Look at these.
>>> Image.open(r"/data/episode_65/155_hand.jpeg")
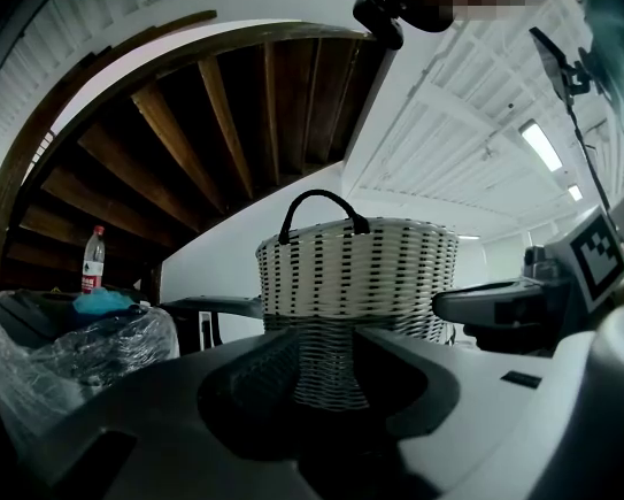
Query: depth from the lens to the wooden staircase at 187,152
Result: about 0.810 meters
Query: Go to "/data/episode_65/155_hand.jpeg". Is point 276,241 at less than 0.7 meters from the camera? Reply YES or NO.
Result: YES
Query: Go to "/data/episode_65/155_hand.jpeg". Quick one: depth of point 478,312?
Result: about 0.111 meters
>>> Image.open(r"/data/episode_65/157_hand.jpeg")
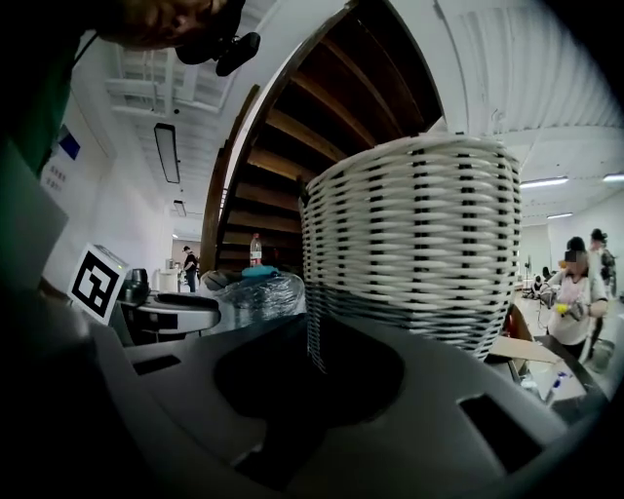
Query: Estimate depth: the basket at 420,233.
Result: about 0.103 meters
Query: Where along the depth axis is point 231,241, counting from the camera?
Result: about 1.399 meters
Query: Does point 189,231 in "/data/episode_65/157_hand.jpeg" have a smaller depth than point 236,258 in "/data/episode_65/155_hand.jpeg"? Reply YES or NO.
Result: NO
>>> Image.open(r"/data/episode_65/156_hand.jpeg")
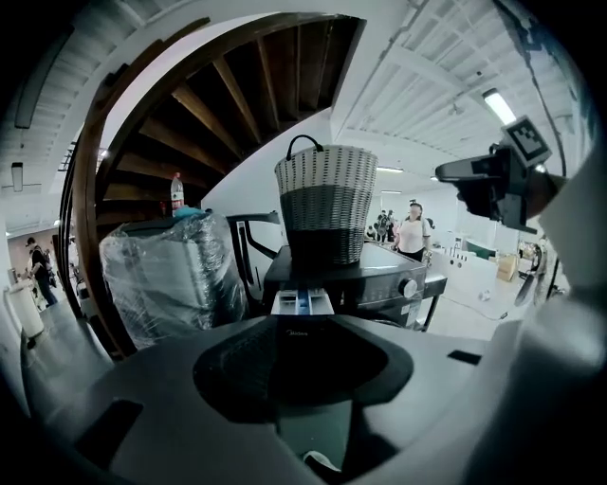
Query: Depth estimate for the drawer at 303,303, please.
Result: about 0.403 meters
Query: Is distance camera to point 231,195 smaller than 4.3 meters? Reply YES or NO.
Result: YES
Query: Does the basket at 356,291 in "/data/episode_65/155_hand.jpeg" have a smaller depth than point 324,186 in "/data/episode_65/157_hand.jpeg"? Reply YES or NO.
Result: NO
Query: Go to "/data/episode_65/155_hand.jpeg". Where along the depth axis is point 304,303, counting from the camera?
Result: about 0.248 meters
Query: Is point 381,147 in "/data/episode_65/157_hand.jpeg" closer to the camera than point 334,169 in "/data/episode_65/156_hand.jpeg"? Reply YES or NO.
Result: YES
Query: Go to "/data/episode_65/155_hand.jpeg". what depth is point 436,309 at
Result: about 0.146 meters
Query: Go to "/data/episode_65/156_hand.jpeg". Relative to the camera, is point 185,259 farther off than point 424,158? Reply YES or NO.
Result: NO
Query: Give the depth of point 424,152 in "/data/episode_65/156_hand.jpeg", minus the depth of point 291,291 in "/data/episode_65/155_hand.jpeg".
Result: 2.127 meters
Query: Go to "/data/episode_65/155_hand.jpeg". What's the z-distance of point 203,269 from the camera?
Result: about 1.499 meters
